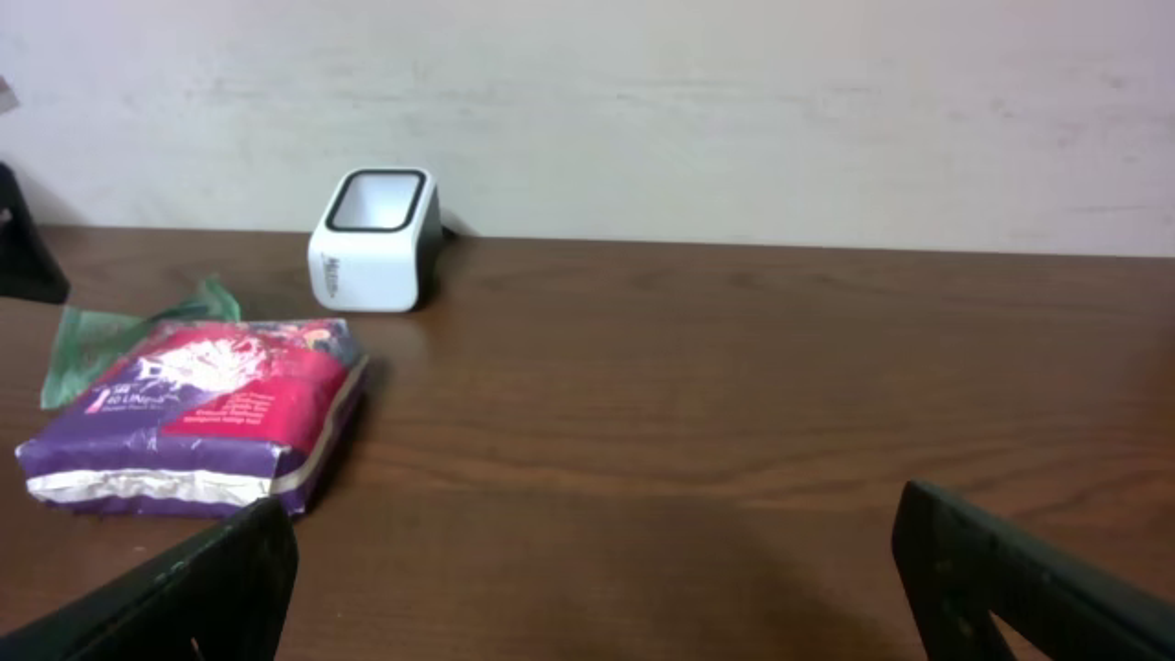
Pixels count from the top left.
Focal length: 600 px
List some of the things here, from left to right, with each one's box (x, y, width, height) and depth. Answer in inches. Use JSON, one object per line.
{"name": "purple snack bag", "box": [17, 319, 350, 197], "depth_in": 11.4}
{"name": "green plastic bag", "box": [40, 277, 201, 132], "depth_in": 15.4}

